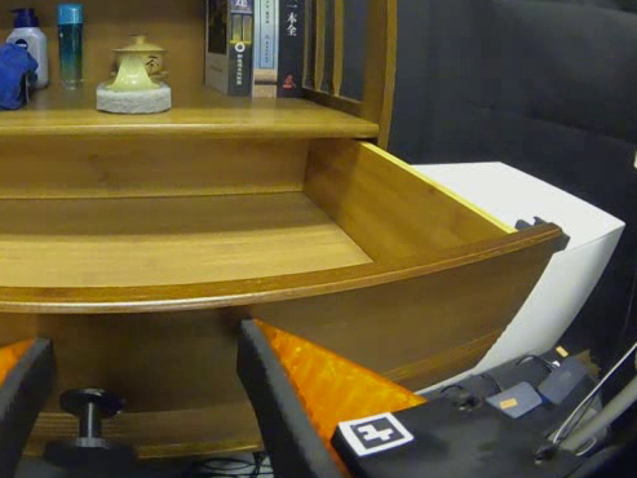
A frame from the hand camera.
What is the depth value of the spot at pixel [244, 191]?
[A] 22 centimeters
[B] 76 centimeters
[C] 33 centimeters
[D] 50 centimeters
D
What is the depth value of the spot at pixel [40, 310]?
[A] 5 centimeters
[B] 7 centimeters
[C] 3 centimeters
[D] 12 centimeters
D
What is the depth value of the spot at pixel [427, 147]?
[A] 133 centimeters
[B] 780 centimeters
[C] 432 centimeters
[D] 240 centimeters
A
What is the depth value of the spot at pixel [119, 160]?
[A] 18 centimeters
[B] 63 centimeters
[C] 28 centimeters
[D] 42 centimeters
D
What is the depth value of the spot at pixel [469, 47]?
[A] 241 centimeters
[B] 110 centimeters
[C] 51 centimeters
B
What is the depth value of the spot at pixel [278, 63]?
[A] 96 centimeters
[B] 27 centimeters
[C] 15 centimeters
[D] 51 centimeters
D
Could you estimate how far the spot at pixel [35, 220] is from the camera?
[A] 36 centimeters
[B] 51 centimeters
A
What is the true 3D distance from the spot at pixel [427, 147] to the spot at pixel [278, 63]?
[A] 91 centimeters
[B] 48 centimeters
A
